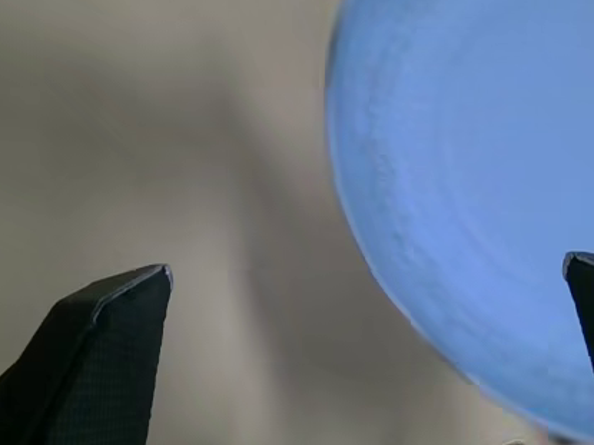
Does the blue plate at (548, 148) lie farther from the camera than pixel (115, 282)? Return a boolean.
True

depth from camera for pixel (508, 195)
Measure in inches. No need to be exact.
Maybe 7 inches.

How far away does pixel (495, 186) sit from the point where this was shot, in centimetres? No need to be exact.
18 centimetres from the camera.

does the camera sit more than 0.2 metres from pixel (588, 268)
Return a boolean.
False

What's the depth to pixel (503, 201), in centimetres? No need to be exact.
Estimated at 18 centimetres.

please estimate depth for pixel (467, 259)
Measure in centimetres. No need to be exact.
Estimated at 18 centimetres.

